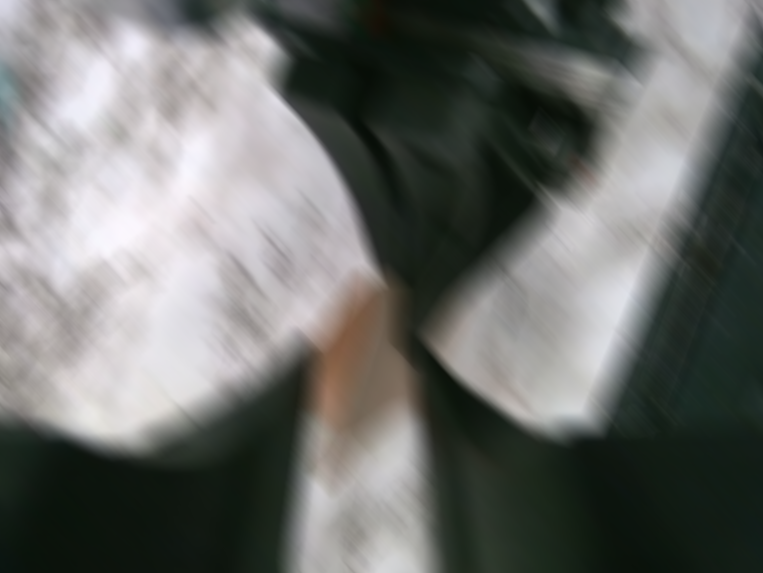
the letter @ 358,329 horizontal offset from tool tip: left by 0.2 centimeters
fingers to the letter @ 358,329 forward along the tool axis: 0.9 centimeters
